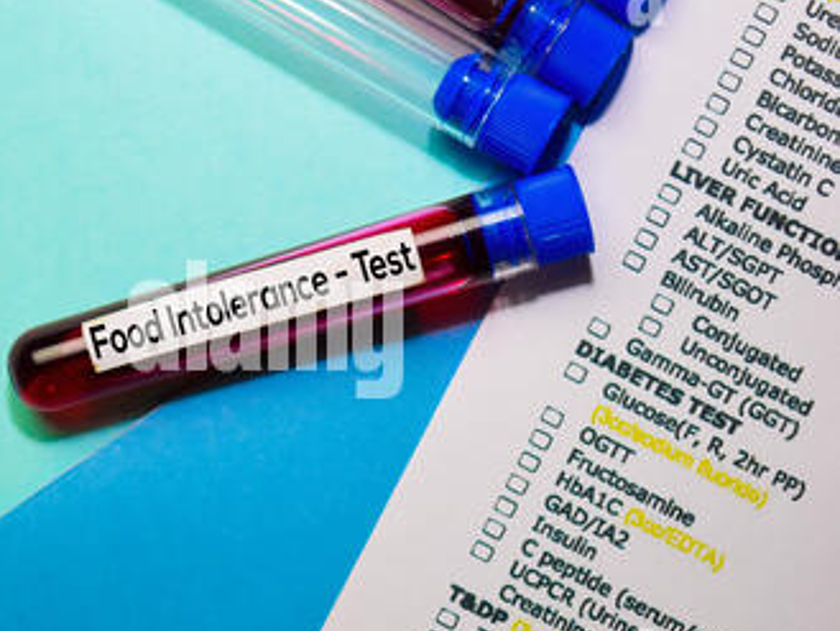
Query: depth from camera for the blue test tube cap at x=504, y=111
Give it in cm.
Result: About 24.0 cm
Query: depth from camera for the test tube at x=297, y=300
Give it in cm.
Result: About 24.1 cm
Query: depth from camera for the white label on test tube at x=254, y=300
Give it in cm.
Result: About 24.1 cm
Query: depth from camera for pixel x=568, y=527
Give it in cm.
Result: About 25.2 cm
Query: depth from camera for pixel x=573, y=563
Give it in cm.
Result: About 25.2 cm
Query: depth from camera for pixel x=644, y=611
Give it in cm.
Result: About 25.2 cm
